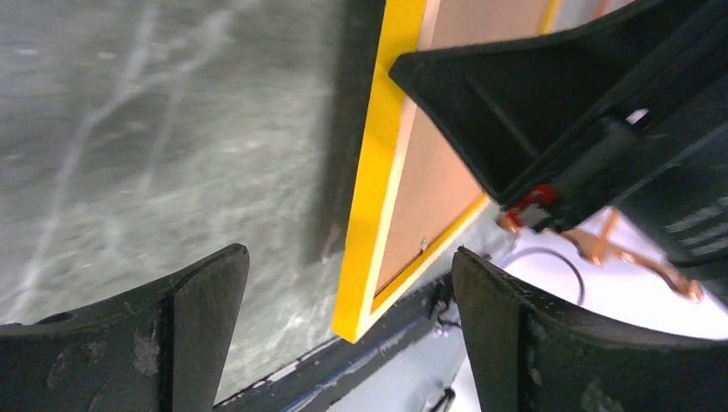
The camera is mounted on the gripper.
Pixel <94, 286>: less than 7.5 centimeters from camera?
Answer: no
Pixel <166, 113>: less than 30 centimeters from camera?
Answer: yes
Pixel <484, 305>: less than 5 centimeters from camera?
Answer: no
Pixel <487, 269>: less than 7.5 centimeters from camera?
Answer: no
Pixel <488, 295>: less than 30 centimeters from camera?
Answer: yes
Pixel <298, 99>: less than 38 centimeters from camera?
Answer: yes
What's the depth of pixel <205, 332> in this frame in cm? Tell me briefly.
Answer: I'd estimate 11.0 centimeters.
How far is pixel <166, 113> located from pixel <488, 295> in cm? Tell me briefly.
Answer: Around 15.3 centimeters.
